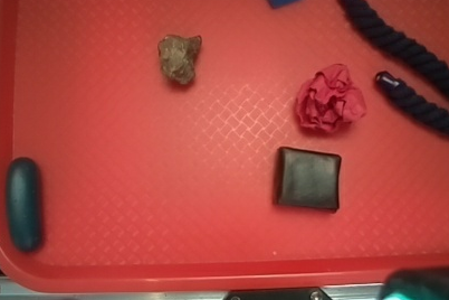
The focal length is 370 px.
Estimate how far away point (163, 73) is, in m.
0.289
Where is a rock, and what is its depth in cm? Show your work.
Pixel: (180, 57)
Opposite edges: (178, 84), (180, 36)
Size in the image = √((180 - 178)² + (84 - 36)²) = 48 px
True size ≈ 3.4 cm
Distance from the camera = focal length × true size / size in the image = 370 × 3.4 / 48 = 26.2 cm
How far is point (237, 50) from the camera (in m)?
0.291
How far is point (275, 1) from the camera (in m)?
0.287
